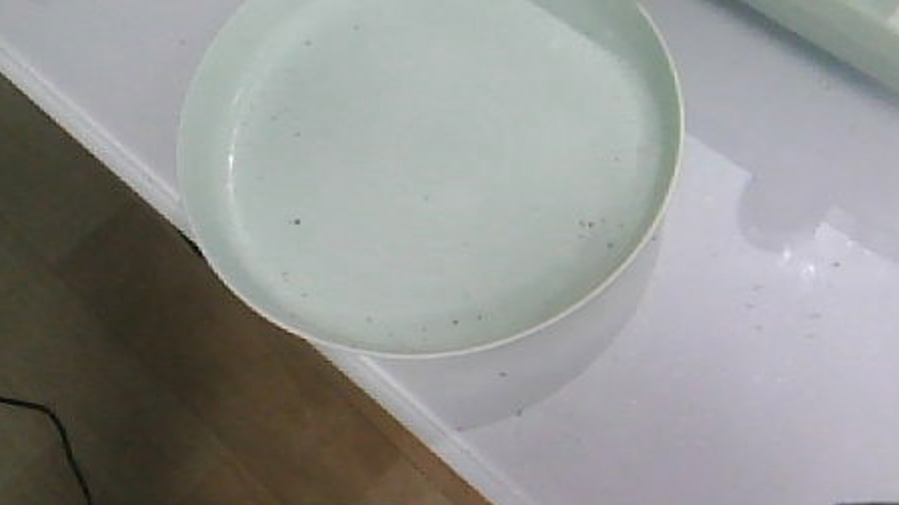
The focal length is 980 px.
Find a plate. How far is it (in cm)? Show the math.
Location: (433, 125)
Opposite edges: (179, 138), (681, 138)
Apparent size = 681 - 179 = 502 px
True size ≈ 18.6 cm
Distance from the camera = focal length × true size / apparent size = 980 × 18.6 / 502 = 36.3 cm
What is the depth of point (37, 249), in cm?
127.7
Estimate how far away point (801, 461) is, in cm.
33.7
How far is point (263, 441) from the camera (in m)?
1.170
